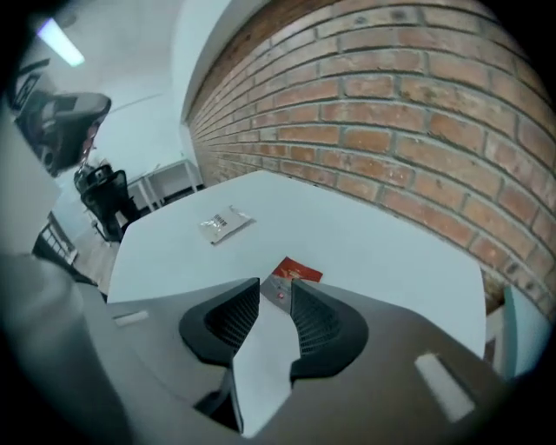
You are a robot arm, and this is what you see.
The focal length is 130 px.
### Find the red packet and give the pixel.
296,271

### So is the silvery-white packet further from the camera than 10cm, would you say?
Yes.

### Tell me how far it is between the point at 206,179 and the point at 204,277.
228.9cm.

